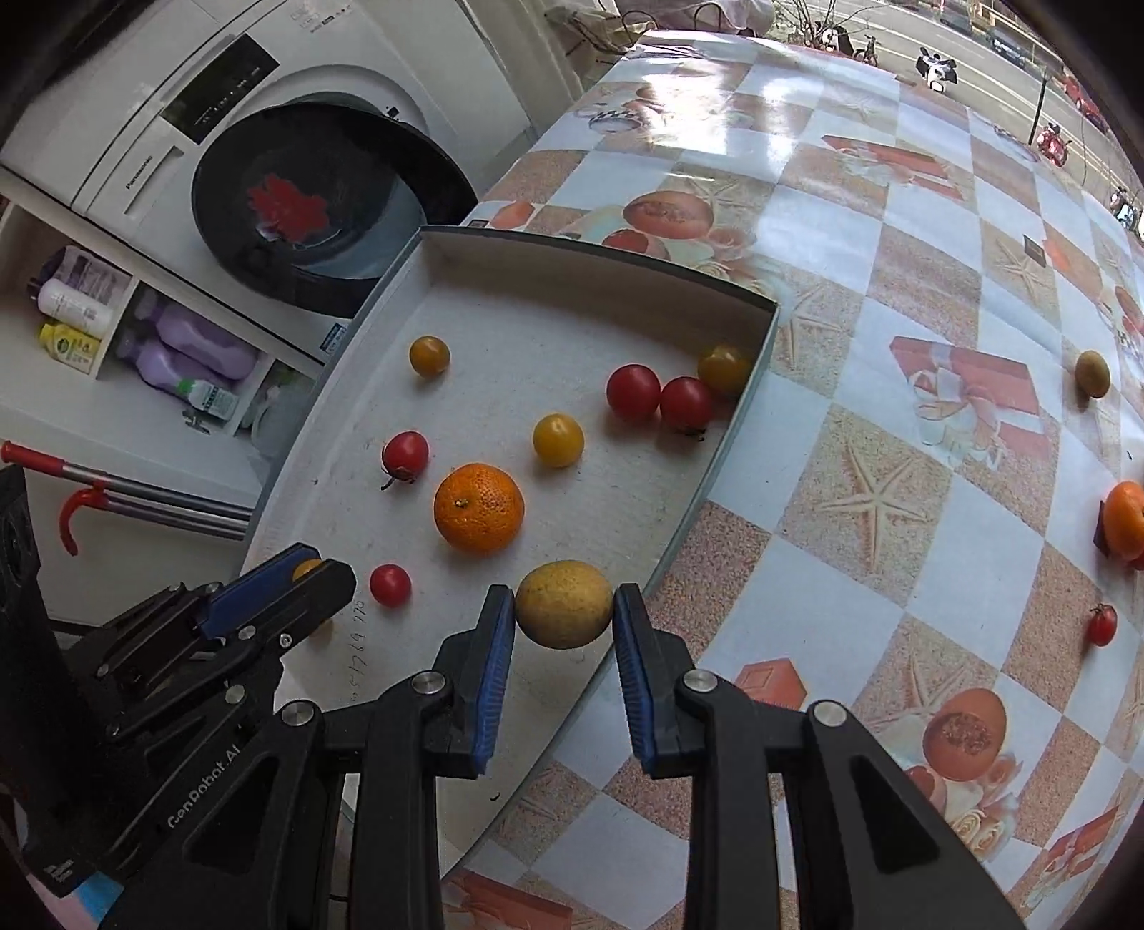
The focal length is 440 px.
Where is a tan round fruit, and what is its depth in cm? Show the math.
Pixel: (562, 599)
Edges: (515, 604), (611, 604)
Size in pixels = 611 − 515 = 96 px
Real size ≈ 2.6 cm
Distance = focal length × real size ÷ size in pixels = 440 × 2.6 ÷ 96 = 11.9 cm
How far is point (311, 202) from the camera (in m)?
0.423
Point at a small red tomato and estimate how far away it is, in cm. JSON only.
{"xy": [391, 586], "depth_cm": 18.6}
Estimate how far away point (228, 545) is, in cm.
48.7
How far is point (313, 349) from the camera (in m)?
0.795
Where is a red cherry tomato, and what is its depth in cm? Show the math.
Pixel: (633, 385)
Edges: (633, 364), (633, 421)
Size in pixels = 421 − 364 = 57 px
Real size ≈ 2.3 cm
Distance = focal length × real size ÷ size in pixels = 440 × 2.3 ÷ 57 = 17.8 cm
